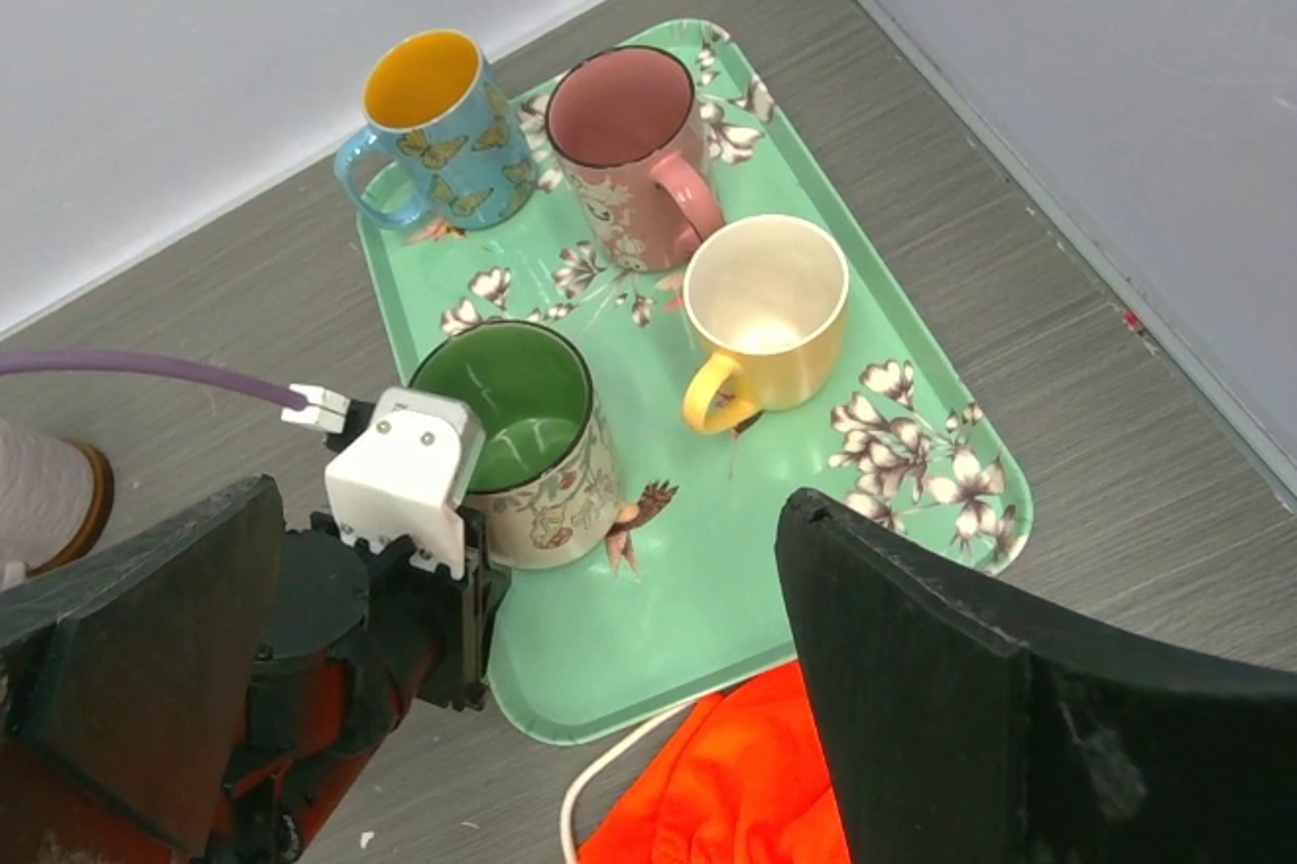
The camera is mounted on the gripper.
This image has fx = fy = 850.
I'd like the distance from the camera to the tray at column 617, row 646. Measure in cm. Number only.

48.3

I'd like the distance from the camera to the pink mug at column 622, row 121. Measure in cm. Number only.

49.6

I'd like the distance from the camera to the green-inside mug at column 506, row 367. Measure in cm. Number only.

47.6

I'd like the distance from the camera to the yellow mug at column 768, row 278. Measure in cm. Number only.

47.3

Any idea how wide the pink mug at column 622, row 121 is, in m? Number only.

0.078

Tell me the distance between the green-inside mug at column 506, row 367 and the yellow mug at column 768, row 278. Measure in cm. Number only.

15.3

